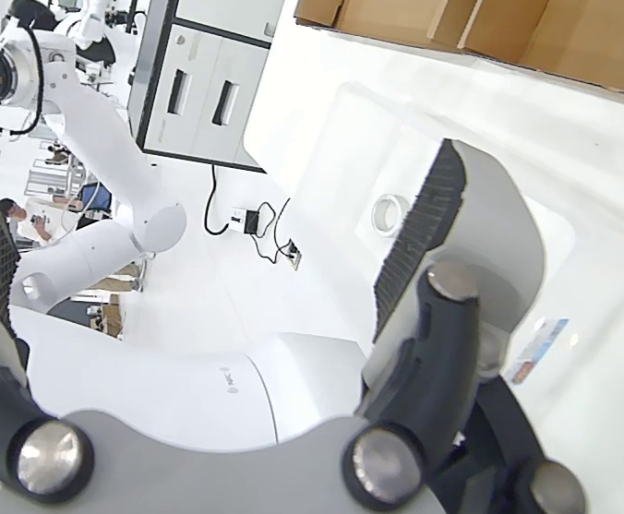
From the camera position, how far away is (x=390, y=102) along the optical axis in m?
0.550

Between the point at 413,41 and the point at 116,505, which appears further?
the point at 413,41

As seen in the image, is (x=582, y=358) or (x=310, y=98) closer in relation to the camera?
(x=582, y=358)

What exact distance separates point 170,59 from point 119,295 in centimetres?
483.7

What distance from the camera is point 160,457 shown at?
6.3 centimetres

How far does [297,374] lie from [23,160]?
5.939 metres

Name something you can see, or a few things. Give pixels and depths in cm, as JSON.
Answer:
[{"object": "small sticker", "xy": [537, 349], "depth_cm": 39.9}]

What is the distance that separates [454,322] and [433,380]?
1.1 cm

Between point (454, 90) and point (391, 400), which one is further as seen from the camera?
point (454, 90)

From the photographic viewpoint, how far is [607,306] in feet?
1.170

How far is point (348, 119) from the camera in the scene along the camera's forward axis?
61.8 cm

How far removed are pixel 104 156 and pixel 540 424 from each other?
555 millimetres

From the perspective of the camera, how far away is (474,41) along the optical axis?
1.226ft

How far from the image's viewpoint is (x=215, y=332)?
2972 mm

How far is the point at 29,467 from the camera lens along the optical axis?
0.183ft

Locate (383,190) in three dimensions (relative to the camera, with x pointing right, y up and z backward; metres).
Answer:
(0.080, 0.079, -0.558)

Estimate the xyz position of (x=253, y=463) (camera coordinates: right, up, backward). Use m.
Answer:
(-0.009, -0.027, -0.064)

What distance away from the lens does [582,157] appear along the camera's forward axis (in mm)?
367
